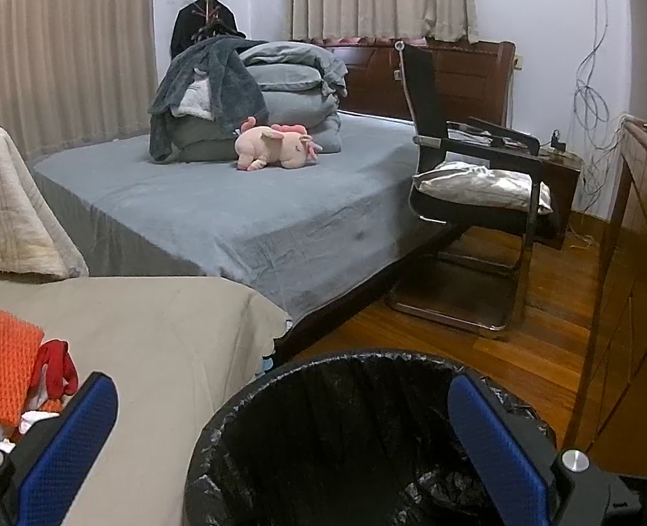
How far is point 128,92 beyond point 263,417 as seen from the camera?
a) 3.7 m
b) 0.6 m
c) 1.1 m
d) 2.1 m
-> d
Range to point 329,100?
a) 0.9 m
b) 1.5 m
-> b
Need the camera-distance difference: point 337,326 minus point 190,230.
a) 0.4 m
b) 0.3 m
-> a
